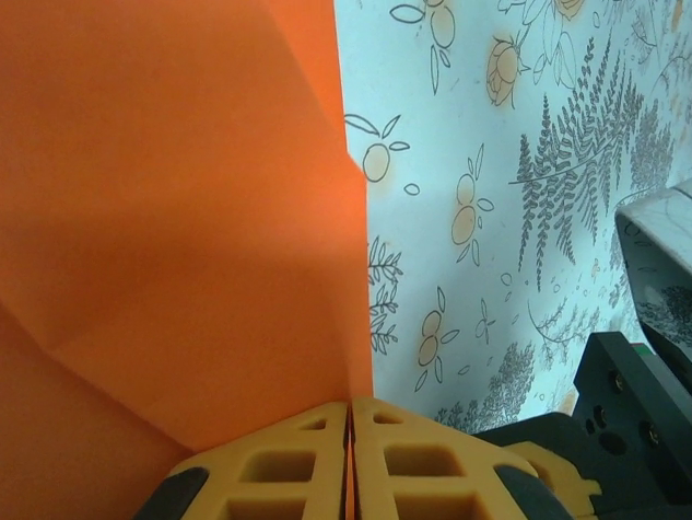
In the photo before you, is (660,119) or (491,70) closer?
(491,70)

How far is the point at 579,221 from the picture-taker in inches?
7.95

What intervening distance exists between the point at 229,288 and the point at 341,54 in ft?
0.153

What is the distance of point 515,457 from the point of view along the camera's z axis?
6.6 cm

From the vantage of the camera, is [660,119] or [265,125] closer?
[265,125]

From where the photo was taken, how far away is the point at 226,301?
6.9 centimetres

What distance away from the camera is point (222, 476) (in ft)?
0.202

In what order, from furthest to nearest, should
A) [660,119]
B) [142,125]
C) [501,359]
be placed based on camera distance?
[660,119]
[501,359]
[142,125]

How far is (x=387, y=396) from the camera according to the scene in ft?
0.370

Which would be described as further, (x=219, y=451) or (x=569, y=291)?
(x=569, y=291)

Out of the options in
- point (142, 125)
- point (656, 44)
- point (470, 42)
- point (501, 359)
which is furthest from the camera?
point (656, 44)

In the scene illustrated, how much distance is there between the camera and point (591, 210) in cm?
21.1

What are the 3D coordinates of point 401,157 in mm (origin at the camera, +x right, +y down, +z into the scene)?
(12, -23, 96)

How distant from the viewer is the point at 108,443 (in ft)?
0.197

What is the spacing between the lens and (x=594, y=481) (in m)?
0.100

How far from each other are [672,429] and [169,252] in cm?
11.8

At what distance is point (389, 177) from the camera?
95mm

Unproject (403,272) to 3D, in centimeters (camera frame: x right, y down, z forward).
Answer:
(1.4, 0.3, 10.6)

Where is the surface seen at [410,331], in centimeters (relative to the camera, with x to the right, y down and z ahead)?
(1.7, 1.9, 11.4)

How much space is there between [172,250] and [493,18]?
102 mm

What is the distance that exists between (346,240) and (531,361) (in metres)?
0.146

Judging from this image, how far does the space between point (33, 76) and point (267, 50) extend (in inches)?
1.22
